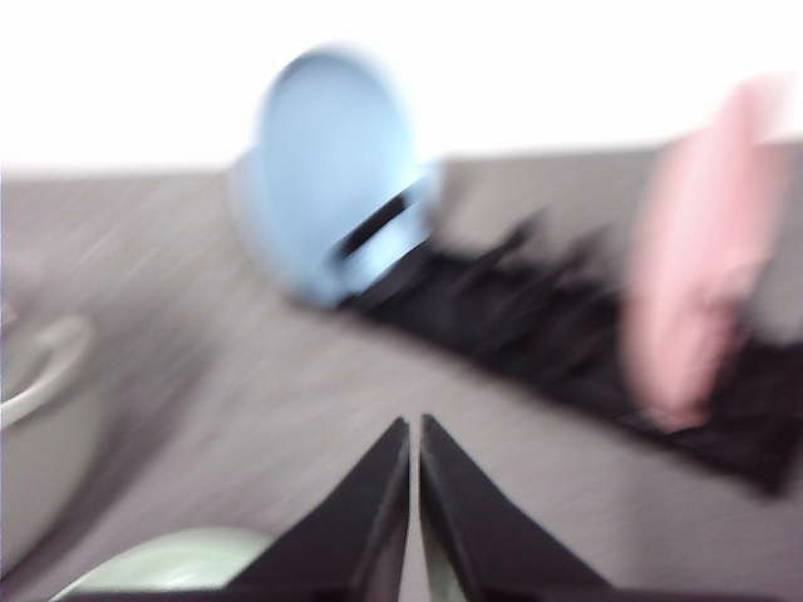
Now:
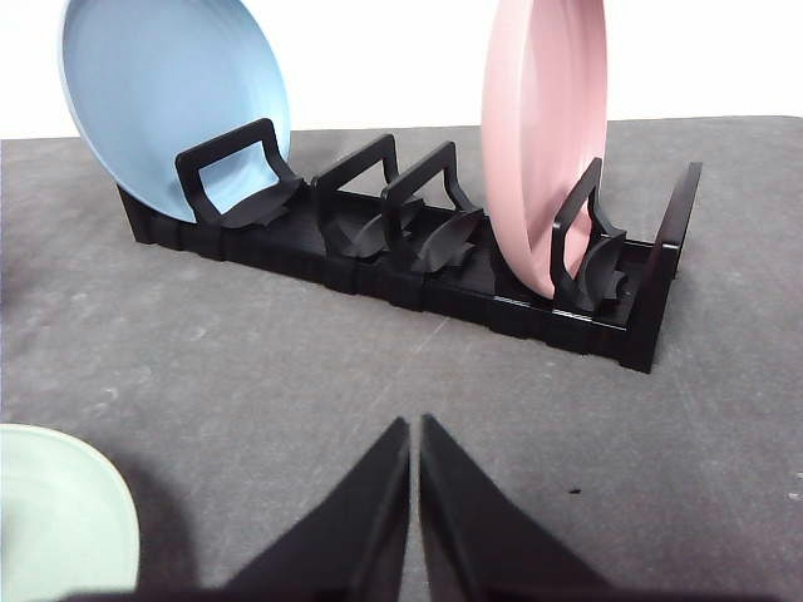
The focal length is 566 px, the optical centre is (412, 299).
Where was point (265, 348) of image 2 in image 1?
hidden
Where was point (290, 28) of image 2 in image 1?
[427, 62]
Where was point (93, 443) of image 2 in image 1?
hidden
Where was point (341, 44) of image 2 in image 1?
[477, 75]
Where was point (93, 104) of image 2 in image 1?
[274, 208]
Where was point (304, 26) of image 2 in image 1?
[440, 60]
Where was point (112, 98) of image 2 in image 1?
[287, 196]
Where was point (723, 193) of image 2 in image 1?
out of view
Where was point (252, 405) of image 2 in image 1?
hidden
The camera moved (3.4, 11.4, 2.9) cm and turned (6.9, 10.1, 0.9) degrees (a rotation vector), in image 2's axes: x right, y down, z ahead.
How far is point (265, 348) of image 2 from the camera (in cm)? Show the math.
Match in image 1: hidden, so can't triangulate
Depth by eye: about 34.3 cm
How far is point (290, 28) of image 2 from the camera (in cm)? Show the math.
Match in image 1: (427, 62)
Lens distortion: small
Corrected for the turn = (427, 62) rotated by (-6.9, -10.1, -0.9) degrees = (325, 137)
Parallax in y = 137 - 28 = 109 px
Pixels from centre = 137 - 299 = -162 px
Depth = (focal length * move down - pixels from centre * move ahead) / parallax = (566 * 11.4 - (-162) * 2.9) / 109 = (6452.4 - (-469.8)) / 109 = 6922.2 / 109 = 63.5 cm
